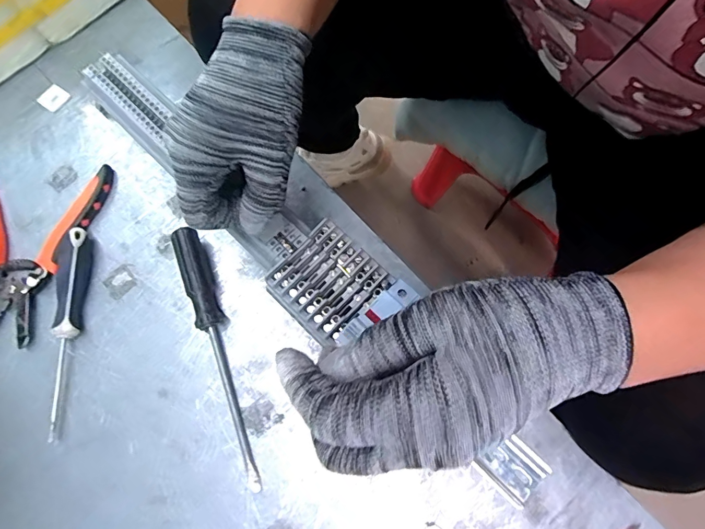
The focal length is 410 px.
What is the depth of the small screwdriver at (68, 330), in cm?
32.1
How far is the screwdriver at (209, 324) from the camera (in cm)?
31.2
